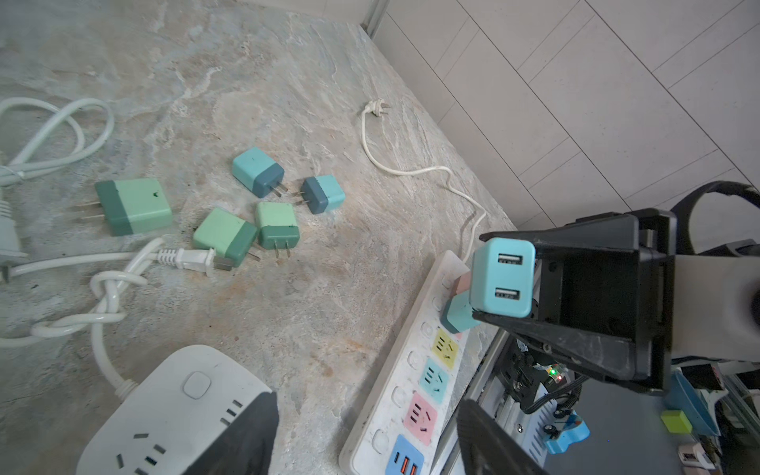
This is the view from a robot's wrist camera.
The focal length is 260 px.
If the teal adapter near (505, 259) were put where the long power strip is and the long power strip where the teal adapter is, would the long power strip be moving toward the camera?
yes
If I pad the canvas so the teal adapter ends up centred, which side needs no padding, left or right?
left
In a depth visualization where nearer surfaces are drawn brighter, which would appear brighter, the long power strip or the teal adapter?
the teal adapter
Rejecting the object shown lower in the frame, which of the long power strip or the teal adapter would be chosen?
the teal adapter
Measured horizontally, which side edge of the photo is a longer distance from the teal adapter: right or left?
left
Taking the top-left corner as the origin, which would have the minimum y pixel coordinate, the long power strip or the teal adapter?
the teal adapter
